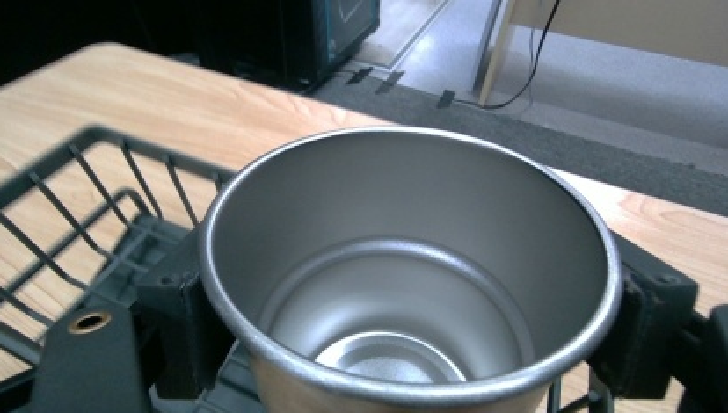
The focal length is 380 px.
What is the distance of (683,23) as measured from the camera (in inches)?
46.40

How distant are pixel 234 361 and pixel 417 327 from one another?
10.7cm

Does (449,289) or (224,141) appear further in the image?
(224,141)

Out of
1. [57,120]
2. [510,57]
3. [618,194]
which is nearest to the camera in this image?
[618,194]

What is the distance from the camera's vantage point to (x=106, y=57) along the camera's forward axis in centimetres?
43.3

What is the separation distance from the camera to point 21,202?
0.282 m

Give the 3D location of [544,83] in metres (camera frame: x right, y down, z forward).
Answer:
(0.826, -0.565, 1.750)

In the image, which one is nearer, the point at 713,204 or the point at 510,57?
the point at 713,204

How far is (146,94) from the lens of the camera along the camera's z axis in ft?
1.254

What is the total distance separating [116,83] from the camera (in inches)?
15.58

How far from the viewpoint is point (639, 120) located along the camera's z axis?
157.9 centimetres

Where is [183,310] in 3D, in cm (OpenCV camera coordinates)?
(-3.1, 1.8, 6.6)

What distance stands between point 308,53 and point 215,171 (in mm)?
1412

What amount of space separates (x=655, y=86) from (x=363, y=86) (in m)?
1.346

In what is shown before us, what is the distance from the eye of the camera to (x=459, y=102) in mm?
1630

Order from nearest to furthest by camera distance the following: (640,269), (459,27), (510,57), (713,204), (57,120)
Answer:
(640,269)
(57,120)
(713,204)
(510,57)
(459,27)

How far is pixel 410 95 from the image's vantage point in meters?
1.664

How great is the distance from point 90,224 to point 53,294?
7.6cm

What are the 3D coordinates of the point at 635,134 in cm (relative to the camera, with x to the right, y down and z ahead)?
(107.8, -28.6, 151.3)

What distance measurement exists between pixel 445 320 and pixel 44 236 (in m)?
0.289

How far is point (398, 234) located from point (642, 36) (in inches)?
60.46

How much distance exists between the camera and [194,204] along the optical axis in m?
0.286

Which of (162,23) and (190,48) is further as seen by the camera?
(190,48)
